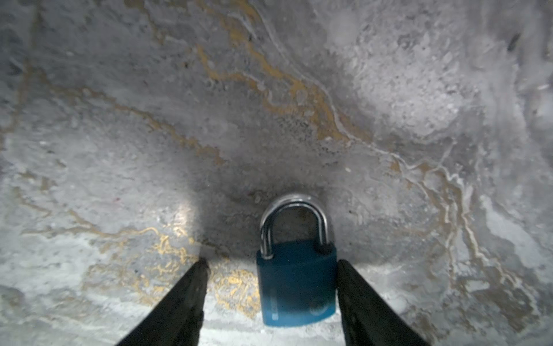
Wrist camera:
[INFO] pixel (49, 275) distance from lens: 3.6 in
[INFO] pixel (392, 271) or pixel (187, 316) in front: pixel (187, 316)
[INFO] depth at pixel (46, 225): 3.3 in
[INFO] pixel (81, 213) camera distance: 3.3 in
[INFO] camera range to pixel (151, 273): 3.7 in
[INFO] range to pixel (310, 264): 3.4 in
